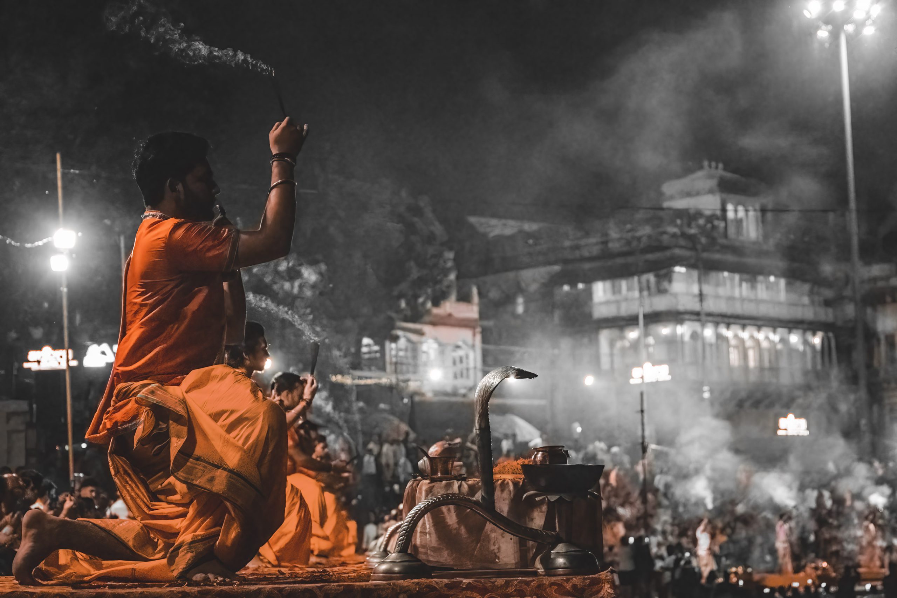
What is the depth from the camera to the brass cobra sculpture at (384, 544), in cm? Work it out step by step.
Opposite edges: (402, 522), (368, 567)
Actual size parallel to the image plane ≈ 27.4 cm
Size in the image = √((402 - 368)² + (567 - 522)²) = 56 px
Focal length ≈ 960 px
Distance = focal length · actual size / size in the image = 960 · 27.4 / 56 = 469.7 cm
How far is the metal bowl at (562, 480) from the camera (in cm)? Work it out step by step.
Opposite edges: (524, 478), (600, 478)
Actual size parallel to the image plane ≈ 34.0 cm
Size in the image = 600 - 524 = 76 px
Distance = focal length · actual size / size in the image = 960 · 34.0 / 76 = 429.5 cm
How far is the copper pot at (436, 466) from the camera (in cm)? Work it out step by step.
Opposite edges: (418, 466), (453, 467)
Actual size parallel to the image plane ≈ 21.6 cm
Size in the image = √((453 - 418)² + (467 - 466)²) = 35 px
Distance = focal length · actual size / size in the image = 960 · 21.6 / 35 = 592.5 cm
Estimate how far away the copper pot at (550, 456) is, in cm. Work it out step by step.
Opposite edges: (531, 455), (569, 455)
Actual size parallel to the image plane ≈ 18.5 cm
Size in the image = 569 - 531 = 38 px
Distance = focal length · actual size / size in the image = 960 · 18.5 / 38 = 467.4 cm
